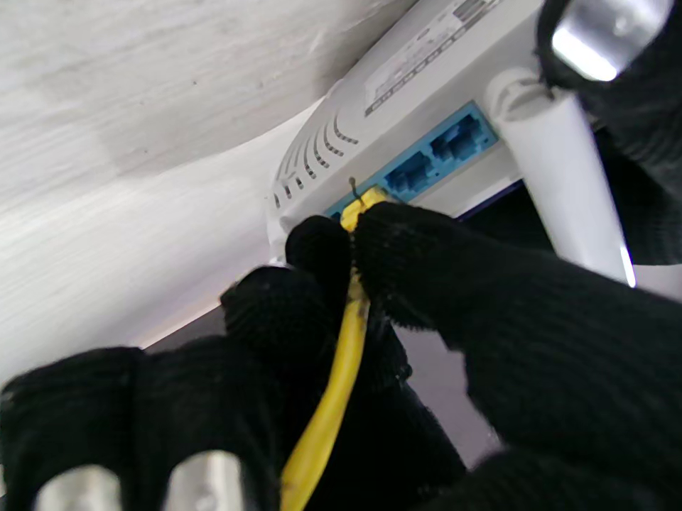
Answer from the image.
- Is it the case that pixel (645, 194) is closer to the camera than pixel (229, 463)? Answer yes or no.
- No
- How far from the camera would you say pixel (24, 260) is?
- ~16 cm
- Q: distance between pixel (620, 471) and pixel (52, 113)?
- ~15 cm
